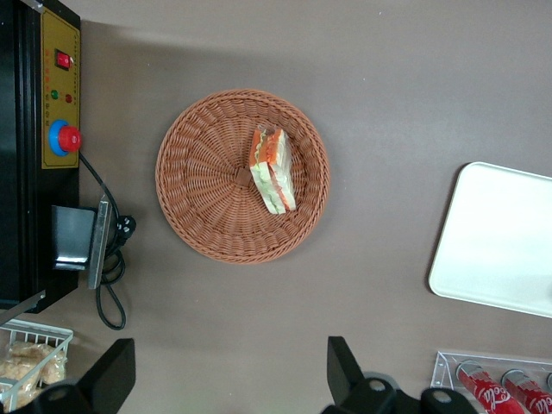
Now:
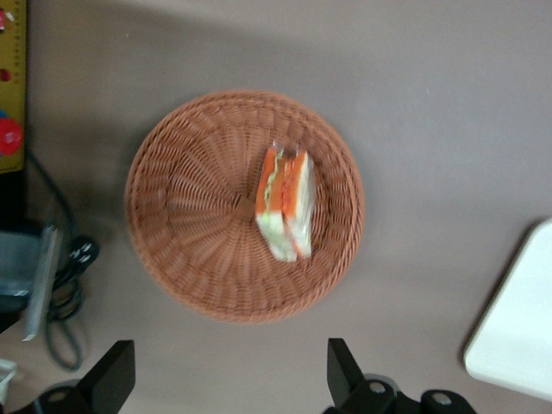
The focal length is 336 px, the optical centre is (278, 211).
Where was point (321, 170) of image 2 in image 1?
[295, 143]
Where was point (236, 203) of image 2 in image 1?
[236, 174]
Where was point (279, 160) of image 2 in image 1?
[263, 136]
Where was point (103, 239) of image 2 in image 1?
[139, 217]
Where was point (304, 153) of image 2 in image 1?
[281, 130]
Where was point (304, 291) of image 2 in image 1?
[292, 234]
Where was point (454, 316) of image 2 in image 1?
[414, 247]
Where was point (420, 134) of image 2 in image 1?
[363, 110]
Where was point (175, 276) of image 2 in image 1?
[195, 234]
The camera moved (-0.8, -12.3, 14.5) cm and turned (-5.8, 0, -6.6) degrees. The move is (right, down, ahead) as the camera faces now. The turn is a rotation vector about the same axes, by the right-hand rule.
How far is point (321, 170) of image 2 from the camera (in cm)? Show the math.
Same point in image 1: (295, 143)
Lens distortion: small
Corrected for the turn = (295, 143) rotated by (5.8, 0, 6.6) degrees = (305, 109)
Shift in y = 109 - 170 = -61 px
Pixels from centre = 109 - 211 = -102 px
Depth = (focal length * move down - pixels from centre * move ahead) / shift = (336 * (-12.3) - (-102) * 14.5) / (-61) = (-4132.8 - (-1479)) / (-61) = -2653.8 / (-61) = 43.5 cm
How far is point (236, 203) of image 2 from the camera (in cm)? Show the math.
Same point in image 1: (236, 174)
Lens distortion: small
Corrected for the turn = (236, 174) rotated by (5.8, 0, 6.6) degrees = (242, 134)
Shift in y = 134 - 203 = -69 px
Pixels from centre = 134 - 211 = -77 px
Depth = (focal length * move down - pixels from centre * move ahead) / shift = (336 * (-12.3) - (-77) * 14.5) / (-69) = (-4132.8 - (-1116.5)) / (-69) = -3016.3 / (-69) = 43.7 cm
